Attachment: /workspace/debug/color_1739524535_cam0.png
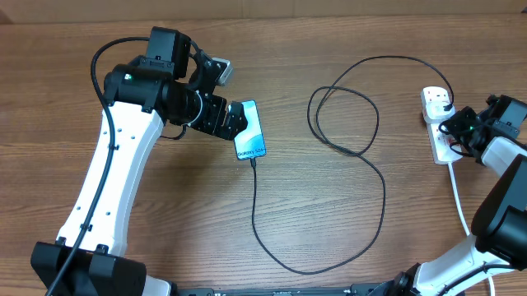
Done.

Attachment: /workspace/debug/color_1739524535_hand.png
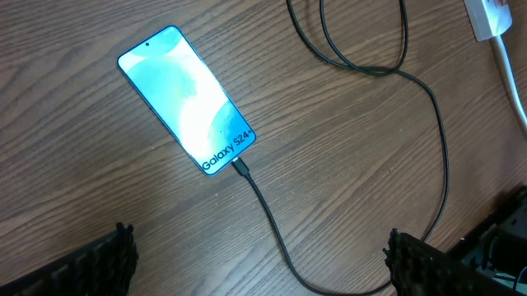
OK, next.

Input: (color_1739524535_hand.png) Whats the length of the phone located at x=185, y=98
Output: My estimate is 6.1 inches.
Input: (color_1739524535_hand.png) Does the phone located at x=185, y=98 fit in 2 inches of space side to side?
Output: No.
